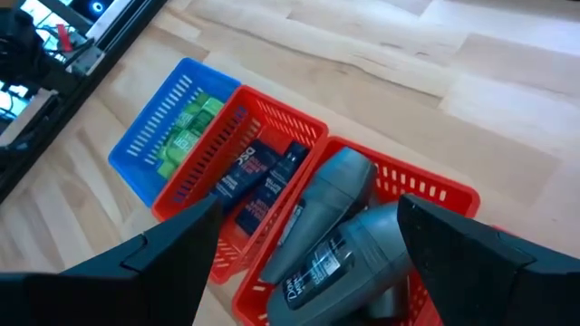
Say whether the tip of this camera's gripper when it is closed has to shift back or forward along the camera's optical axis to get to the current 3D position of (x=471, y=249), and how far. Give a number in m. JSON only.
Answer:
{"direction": "back", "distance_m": 0.033}

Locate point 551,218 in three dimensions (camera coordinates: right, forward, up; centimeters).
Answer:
(18.4, 20.4, -3.9)

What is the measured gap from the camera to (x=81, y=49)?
52.9 cm

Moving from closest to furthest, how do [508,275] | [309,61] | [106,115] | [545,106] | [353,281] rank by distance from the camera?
[508,275] < [353,281] < [545,106] < [309,61] < [106,115]

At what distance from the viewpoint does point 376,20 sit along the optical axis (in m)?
0.33

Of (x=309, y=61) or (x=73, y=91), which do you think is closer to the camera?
(x=309, y=61)

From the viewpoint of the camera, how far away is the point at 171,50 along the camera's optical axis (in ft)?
1.57

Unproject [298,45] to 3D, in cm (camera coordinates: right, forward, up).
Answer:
(1.3, 36.6, 14.5)

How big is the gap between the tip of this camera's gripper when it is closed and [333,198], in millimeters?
94

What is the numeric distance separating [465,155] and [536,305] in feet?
0.68

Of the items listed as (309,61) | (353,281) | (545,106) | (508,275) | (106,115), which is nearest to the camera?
(508,275)

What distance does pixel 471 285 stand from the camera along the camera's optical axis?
7.8 cm

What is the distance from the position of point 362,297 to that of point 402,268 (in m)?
0.03

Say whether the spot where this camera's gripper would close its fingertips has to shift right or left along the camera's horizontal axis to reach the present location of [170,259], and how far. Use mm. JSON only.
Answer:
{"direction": "left", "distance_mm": 38}

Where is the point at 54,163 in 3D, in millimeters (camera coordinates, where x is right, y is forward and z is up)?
(-394, 493, -2)

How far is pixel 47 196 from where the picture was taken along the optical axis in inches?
18.26

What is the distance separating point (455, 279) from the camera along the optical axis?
3.30 inches

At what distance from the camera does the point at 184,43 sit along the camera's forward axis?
18.52 inches

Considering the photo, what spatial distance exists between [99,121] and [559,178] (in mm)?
584

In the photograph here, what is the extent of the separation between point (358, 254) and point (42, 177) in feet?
1.83

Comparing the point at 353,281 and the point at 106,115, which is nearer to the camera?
the point at 353,281

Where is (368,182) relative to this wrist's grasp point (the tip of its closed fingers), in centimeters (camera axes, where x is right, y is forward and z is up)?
(4.5, 9.6, 0.5)

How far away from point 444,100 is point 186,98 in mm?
292

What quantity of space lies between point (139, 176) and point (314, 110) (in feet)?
0.69

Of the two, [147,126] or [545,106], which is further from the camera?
[147,126]

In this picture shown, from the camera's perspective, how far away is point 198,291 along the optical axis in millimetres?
86

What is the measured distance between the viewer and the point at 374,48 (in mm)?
318
